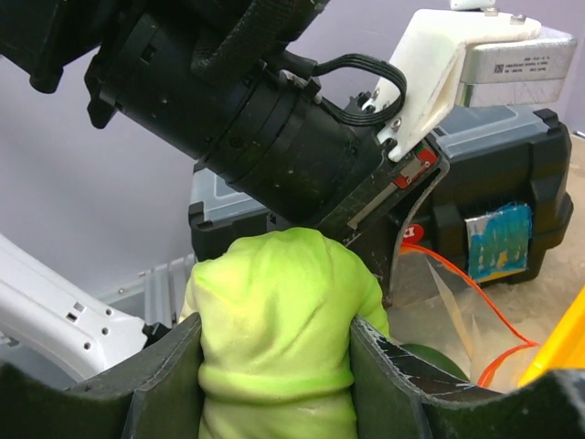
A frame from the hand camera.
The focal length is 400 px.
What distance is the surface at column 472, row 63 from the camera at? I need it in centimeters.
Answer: 14.5 cm
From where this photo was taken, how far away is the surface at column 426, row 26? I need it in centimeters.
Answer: 15.4 cm
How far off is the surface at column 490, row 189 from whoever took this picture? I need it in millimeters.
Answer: 402 mm
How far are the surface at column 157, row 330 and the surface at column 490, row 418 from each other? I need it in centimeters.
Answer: 35.5 cm
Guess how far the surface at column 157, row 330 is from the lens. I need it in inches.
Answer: 14.2 in
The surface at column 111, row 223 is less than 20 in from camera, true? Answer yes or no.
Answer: no
